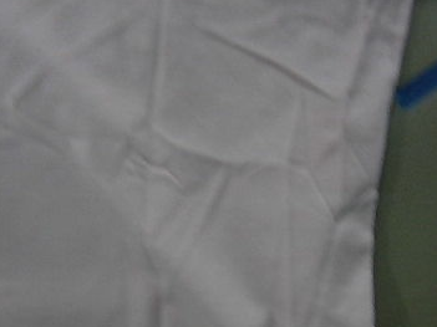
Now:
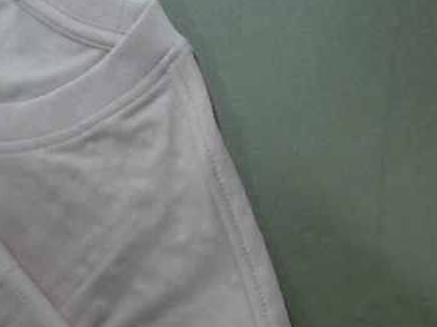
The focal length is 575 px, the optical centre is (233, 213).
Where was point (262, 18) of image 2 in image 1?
out of view
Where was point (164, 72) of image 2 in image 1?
out of view
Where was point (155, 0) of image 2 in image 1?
out of view
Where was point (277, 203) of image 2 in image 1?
out of view
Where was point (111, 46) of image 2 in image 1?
out of view
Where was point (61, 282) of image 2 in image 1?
out of view
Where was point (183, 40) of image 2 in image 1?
out of view
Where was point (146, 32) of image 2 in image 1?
out of view
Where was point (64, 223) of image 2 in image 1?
out of view
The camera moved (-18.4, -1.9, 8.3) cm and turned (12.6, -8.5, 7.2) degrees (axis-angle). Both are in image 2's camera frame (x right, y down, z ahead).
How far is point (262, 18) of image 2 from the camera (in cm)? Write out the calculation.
Same point in image 1: out of view, so can't triangulate
Depth ≈ 22.1 cm
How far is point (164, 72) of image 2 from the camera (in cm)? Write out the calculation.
Same point in image 1: out of view, so can't triangulate
Depth ≈ 22.3 cm
